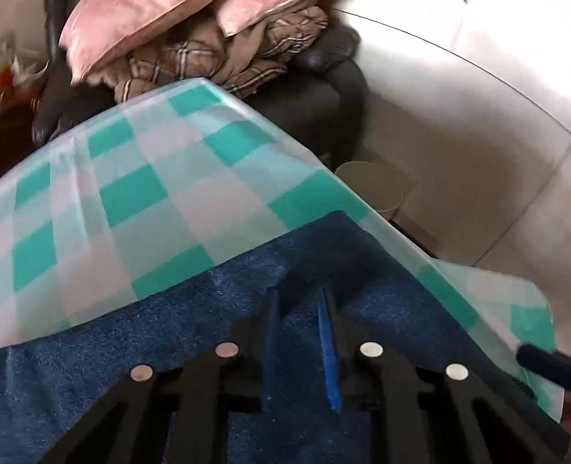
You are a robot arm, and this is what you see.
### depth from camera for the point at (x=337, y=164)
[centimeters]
82.5 cm.

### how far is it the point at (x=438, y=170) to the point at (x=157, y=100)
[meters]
0.737 m.

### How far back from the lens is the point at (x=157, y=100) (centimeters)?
28.0 cm.

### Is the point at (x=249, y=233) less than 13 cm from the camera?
No.

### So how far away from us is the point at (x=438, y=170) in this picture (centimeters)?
71.4 cm.

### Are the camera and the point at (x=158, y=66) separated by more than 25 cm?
Yes.

